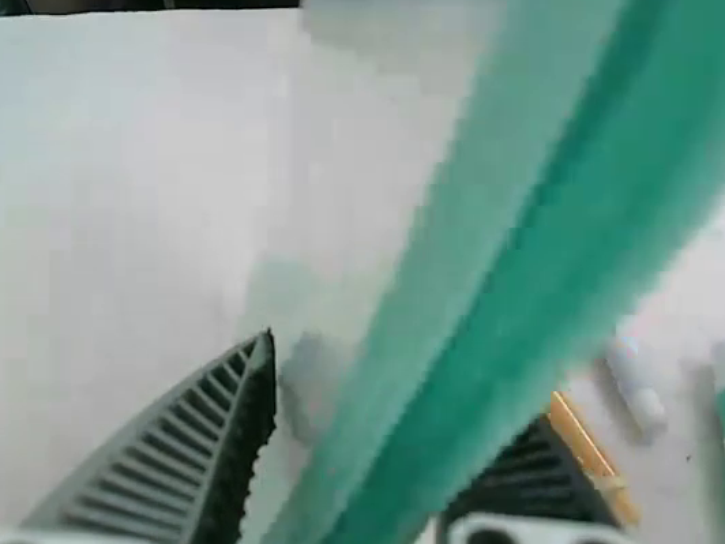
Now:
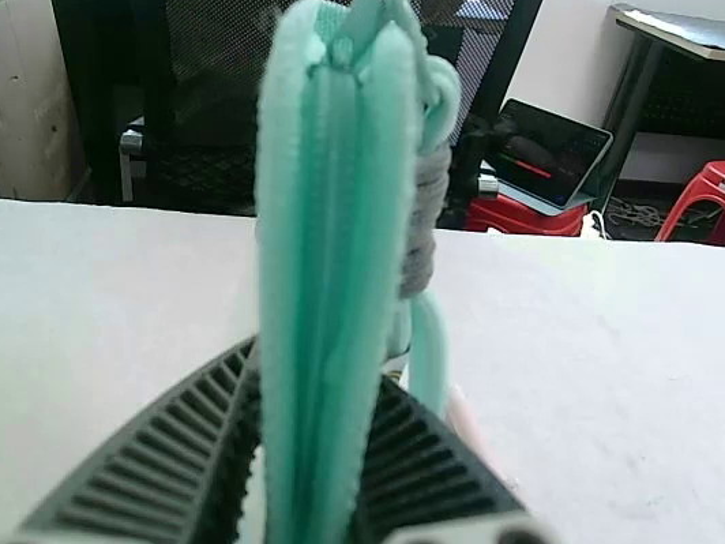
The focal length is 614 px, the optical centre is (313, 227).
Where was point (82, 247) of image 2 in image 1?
[125, 59]
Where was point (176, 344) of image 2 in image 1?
[236, 150]
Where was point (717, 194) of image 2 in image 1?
out of view
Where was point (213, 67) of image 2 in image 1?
out of view
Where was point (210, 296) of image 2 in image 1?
[264, 97]
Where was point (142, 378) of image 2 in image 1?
[207, 186]
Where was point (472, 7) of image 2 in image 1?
out of view
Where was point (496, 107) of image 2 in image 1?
out of view
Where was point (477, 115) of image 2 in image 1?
out of view
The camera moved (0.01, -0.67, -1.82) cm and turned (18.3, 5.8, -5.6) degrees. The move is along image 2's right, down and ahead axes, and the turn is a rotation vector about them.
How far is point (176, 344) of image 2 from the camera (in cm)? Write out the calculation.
Same point in image 1: (236, 150)
Lens distortion: small
Without the rotation = (236, 150) rotated by (-18.3, -5.8, 5.6) degrees = (169, 338)
Parallax in x = 169 − 176 = -7 px, too small to triangulate
Depth ≈ 34.2 cm
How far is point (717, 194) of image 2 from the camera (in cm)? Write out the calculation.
Same point in image 1: out of view, so can't triangulate
Depth ≈ 156.4 cm
